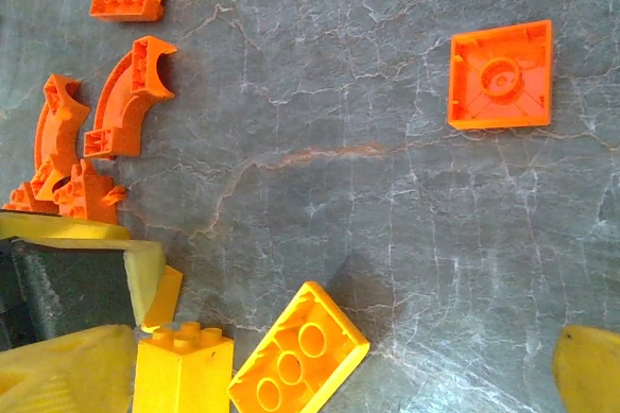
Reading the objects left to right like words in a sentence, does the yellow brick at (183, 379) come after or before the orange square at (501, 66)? before
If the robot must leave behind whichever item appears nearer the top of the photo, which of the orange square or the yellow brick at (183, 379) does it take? the yellow brick
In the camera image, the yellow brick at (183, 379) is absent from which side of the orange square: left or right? right
